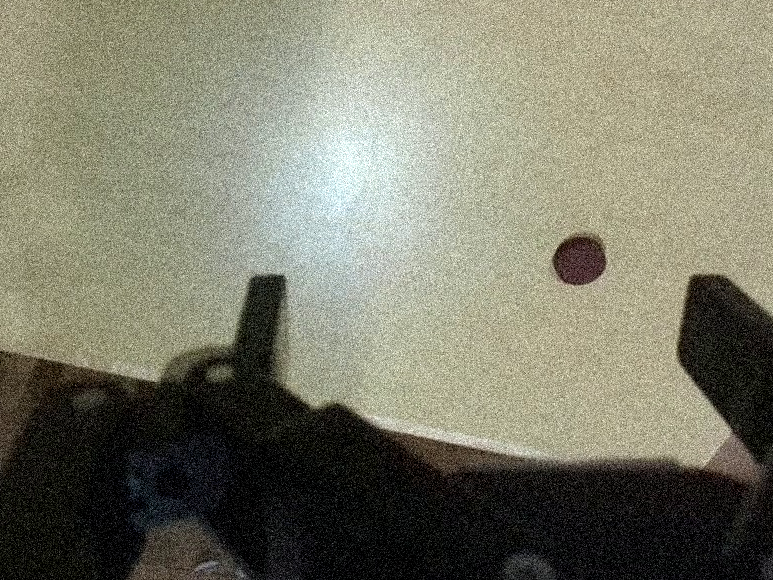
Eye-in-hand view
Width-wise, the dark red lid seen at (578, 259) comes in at 4 cm.
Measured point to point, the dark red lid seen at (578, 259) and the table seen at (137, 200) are 35 cm apart.
